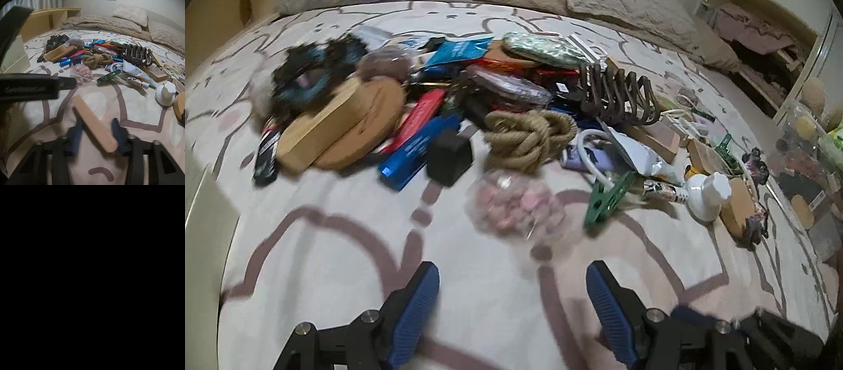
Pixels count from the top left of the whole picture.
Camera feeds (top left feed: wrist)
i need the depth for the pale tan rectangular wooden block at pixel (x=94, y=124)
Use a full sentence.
The camera is separated from the pale tan rectangular wooden block at pixel (x=94, y=124) by 10.4 cm.
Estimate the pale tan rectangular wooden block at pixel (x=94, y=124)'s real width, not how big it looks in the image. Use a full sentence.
Edge to edge, the pale tan rectangular wooden block at pixel (x=94, y=124) spans 1.7 cm.
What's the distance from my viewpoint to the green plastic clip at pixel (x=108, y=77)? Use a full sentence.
The camera sees the green plastic clip at pixel (x=108, y=77) at a depth of 17.2 cm.
